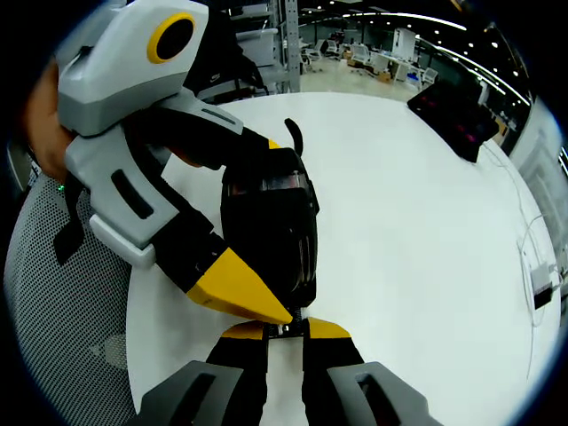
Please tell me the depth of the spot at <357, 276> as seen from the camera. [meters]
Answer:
0.141 m
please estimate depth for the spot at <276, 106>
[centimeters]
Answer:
33.6 cm
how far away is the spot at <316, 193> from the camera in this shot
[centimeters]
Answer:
19.3 cm
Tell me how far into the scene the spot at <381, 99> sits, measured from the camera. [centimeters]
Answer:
36.0 cm
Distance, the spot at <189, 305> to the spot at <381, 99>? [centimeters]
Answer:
56.2 cm
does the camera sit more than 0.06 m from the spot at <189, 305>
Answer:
yes
